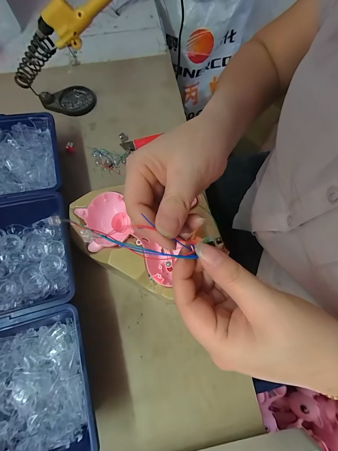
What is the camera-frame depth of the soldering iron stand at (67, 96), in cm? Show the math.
Edge pixels: (31, 39), (90, 111)
Real size parallel to the image plane ≈ 15.9 cm
Size in pixels = √((90 - 31)² + (111 - 39)²) = 93 px
Focal length ≈ 210 px
Depth = focal length × real size / size in pixels = 210 × 15.9 / 93 = 35.9 cm
